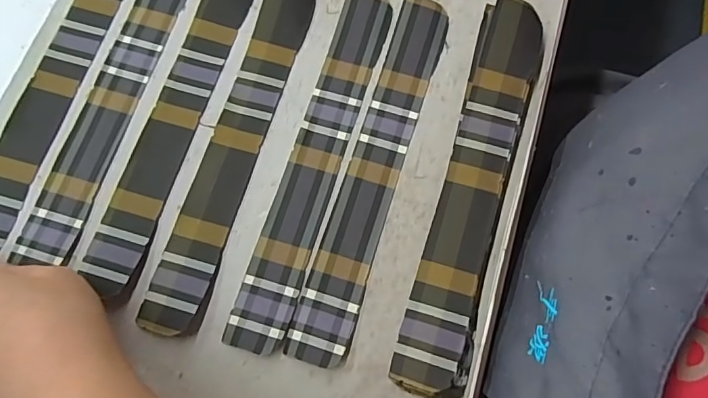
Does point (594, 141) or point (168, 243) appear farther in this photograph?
point (168, 243)

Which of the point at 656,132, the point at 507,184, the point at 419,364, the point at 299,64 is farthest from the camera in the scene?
the point at 299,64

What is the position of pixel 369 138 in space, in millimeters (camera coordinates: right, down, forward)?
(11, -42, 332)

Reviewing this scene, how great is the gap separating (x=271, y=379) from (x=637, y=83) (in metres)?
0.286

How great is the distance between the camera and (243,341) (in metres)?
0.298

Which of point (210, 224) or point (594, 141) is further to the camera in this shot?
point (210, 224)

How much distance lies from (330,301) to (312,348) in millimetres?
30

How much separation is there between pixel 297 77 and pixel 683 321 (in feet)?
0.886

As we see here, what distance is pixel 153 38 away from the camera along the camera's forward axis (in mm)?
354

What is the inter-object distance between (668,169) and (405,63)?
0.617 ft

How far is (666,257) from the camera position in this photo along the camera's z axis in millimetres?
190

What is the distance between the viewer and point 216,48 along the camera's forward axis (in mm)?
352

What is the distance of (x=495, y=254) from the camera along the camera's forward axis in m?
0.301

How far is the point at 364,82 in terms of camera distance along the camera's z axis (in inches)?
13.48

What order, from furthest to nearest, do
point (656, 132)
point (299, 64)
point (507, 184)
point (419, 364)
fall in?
point (299, 64), point (507, 184), point (419, 364), point (656, 132)

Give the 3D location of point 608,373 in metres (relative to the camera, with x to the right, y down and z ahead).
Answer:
(0.108, 0.074, 0.203)

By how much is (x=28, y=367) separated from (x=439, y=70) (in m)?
0.296

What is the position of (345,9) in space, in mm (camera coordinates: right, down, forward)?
(-6, -141, 352)

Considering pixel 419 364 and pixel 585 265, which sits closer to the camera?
pixel 585 265

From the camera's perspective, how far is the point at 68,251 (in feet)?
1.032

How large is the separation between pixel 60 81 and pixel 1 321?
181 millimetres

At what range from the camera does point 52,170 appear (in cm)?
33.0

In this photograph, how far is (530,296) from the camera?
276 mm
